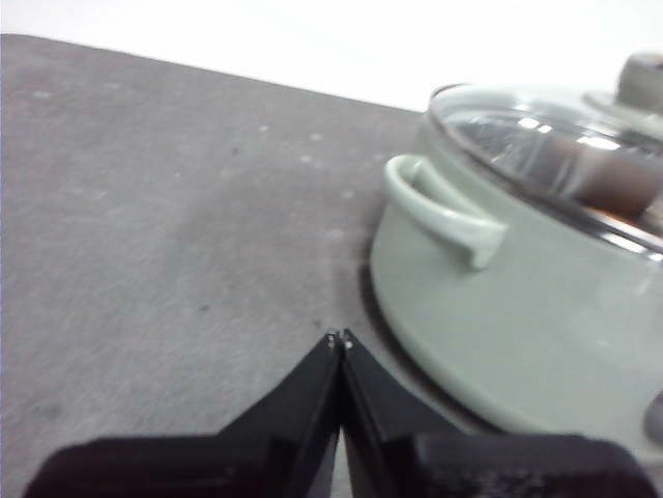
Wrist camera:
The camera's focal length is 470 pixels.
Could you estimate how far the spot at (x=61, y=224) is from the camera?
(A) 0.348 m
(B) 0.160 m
(A) 0.348 m
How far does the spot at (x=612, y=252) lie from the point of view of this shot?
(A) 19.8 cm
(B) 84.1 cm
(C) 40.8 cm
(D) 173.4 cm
(A) 19.8 cm
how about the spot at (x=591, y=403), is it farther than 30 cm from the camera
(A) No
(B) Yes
(A) No
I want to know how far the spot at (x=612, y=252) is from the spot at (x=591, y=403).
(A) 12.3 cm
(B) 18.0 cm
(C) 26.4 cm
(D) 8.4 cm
(D) 8.4 cm
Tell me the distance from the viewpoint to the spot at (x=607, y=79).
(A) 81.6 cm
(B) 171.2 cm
(A) 81.6 cm
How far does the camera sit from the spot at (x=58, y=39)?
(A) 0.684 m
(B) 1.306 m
(A) 0.684 m
